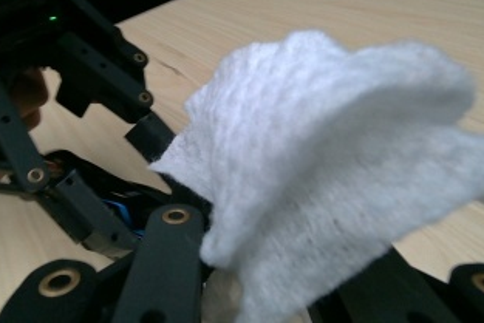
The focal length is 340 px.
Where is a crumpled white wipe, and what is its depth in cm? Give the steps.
Pixel: (328, 155)
Edge pixels: (214, 209), (469, 77)
Size in pixels = sqrt((469 - 214)^2 + (209 - 77)^2) = 287 px
Physical size: about 5.2 cm
Distance from the camera = focal length * physical size / size in pixels = 340 * 5.2 / 287 = 6.2 cm
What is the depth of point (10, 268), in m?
0.21
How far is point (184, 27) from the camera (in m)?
0.45
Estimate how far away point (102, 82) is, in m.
0.15
